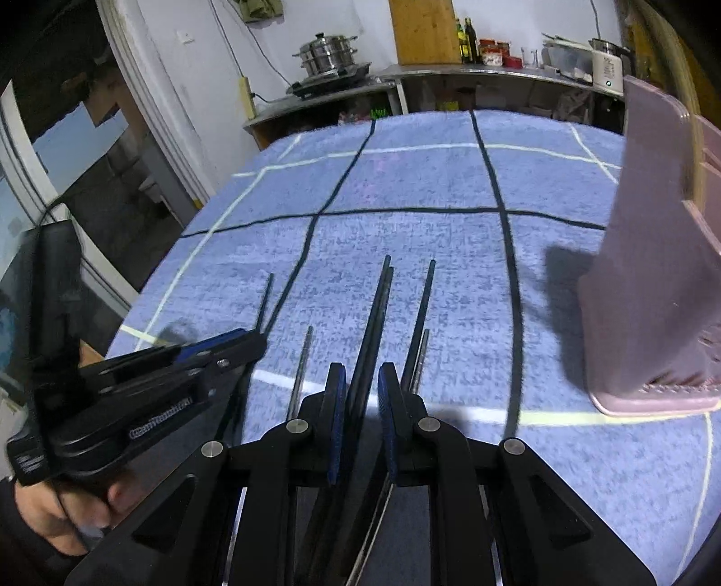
Compare the depth of the surface at (230, 297) and the surface at (517, 349). Which is farther? Reply in plain English. The surface at (230, 297) is the more distant one.
Please verify whether the lens is less than 8 in from the surface at (414, 534). yes
I need to know which of the surface at (165, 310) and the surface at (383, 299) is farther from the camera. Reply in plain English. The surface at (165, 310), by depth.
